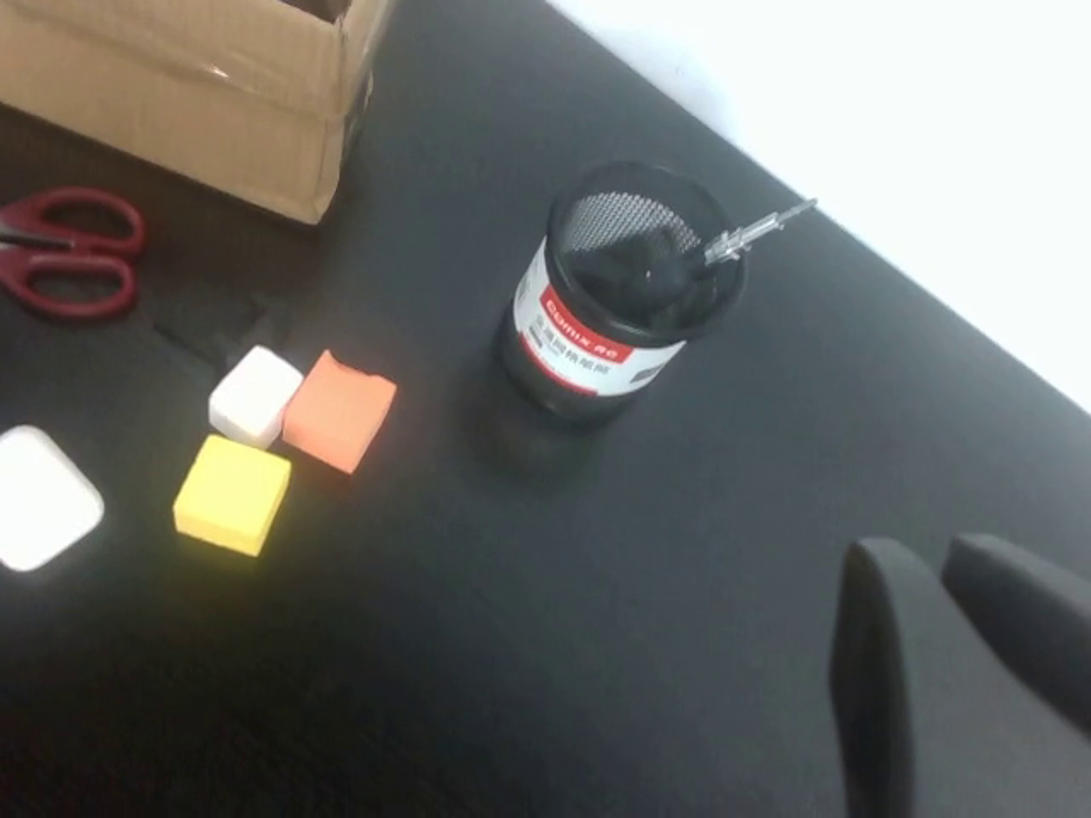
For the log: distance between the box at [241, 94] and the orange block at [334, 416]?
Options: 1387 mm | 296 mm | 641 mm | 137 mm
-> 137 mm
Tell me how wide the orange block is.
Options: 20 mm | 38 mm | 132 mm | 71 mm
-> 38 mm
